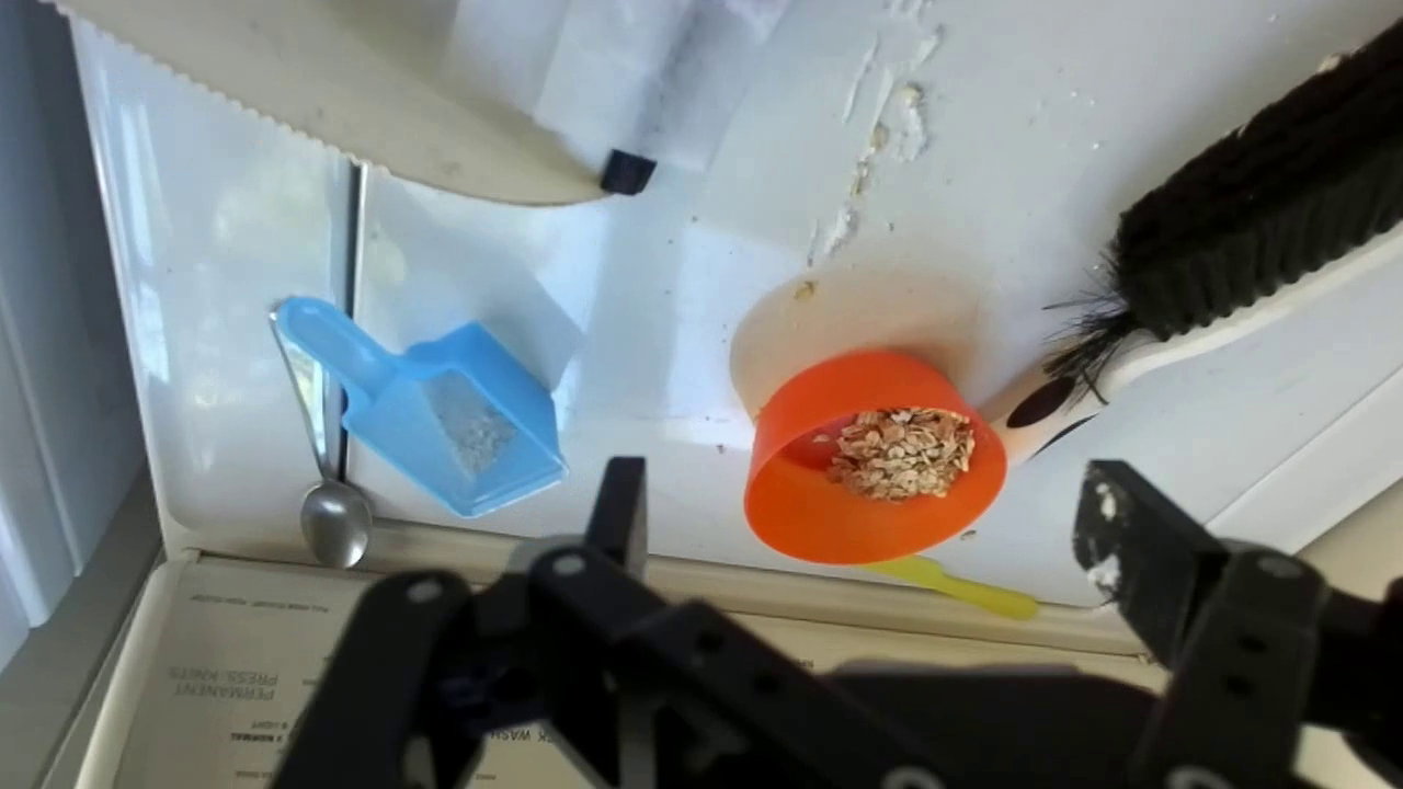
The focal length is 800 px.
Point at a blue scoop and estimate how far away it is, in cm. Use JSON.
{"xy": [451, 409], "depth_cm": 36.3}
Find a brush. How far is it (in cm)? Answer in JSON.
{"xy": [1278, 206], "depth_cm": 28.9}
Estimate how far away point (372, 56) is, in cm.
26.2
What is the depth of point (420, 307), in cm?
33.9
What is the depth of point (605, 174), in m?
0.298
